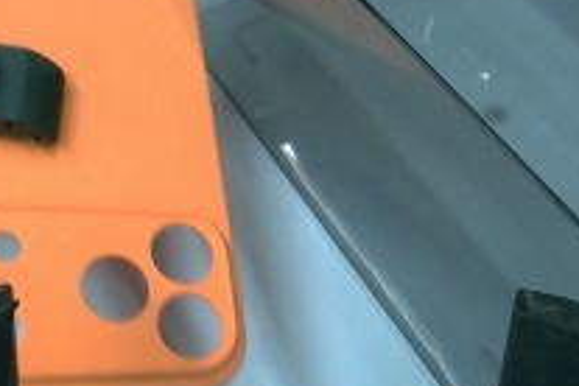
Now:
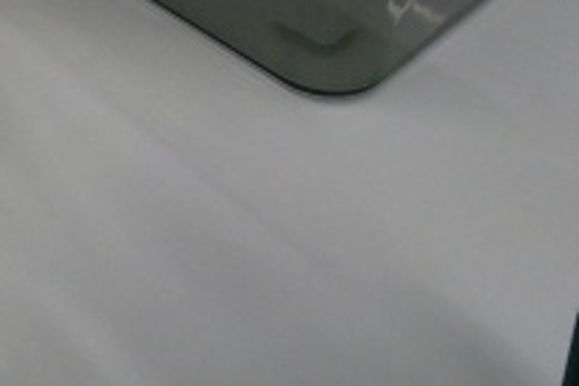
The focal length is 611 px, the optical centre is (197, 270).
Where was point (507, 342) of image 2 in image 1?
out of view
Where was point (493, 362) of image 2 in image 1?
out of view
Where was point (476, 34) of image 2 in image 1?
out of view
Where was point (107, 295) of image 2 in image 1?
out of view
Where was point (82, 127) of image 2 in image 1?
out of view
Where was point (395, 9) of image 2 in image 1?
out of view
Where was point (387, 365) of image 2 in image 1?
out of view
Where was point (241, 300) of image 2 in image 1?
out of view
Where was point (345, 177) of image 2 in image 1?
out of view
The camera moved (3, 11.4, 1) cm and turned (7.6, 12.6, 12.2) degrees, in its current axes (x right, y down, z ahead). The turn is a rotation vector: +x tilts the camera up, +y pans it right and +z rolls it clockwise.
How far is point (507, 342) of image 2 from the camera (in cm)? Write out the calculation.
In image 1: out of view, so can't triangulate
Estimated depth ≈ 13.7 cm
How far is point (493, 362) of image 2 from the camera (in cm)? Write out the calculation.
In image 1: out of view, so can't triangulate
Estimated depth ≈ 13.4 cm
